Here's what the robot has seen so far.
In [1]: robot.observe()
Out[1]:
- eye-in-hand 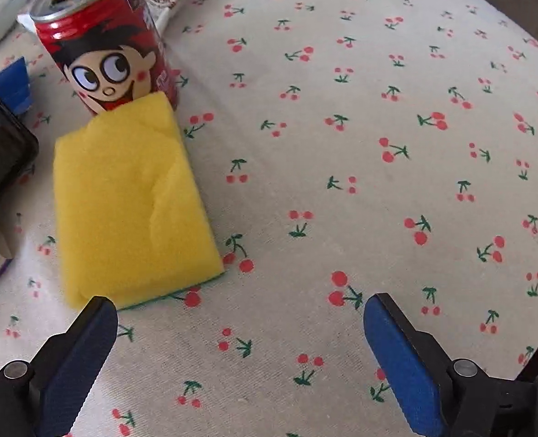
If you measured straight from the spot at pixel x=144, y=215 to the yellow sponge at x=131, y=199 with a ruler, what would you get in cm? Approximately 0.9 centimetres.
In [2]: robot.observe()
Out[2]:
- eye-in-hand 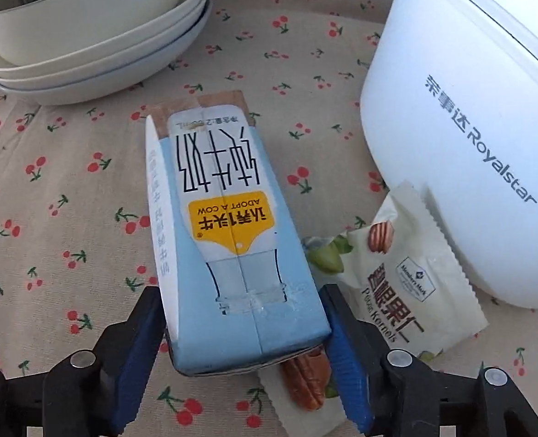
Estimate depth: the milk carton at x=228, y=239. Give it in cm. Approximately 10.3 centimetres.
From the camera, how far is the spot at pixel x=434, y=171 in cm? Approximately 14.7 centimetres.
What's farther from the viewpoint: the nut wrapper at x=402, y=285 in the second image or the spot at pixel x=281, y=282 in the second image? The nut wrapper at x=402, y=285 in the second image.
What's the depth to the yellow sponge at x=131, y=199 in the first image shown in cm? Approximately 12.5 centimetres.
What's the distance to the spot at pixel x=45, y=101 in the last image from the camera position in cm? Approximately 16.9 centimetres.
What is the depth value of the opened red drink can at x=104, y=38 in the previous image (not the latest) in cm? Approximately 10.8 centimetres.
